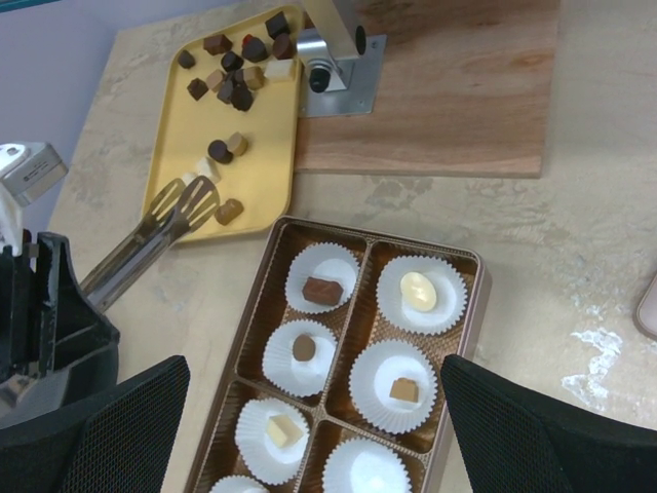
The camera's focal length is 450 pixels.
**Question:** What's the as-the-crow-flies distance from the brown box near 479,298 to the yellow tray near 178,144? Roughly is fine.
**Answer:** 17 inches

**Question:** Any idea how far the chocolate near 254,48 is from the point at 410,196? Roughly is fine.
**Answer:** 11 inches

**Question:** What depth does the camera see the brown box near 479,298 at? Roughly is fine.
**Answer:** 14 inches

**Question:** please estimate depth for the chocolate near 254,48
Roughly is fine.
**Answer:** 22 inches

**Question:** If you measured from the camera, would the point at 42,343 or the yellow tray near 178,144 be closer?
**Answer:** The point at 42,343

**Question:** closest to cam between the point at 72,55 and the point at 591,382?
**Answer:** The point at 591,382

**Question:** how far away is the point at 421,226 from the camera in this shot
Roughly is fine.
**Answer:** 17 inches

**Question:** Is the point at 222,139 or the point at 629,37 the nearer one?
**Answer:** The point at 629,37

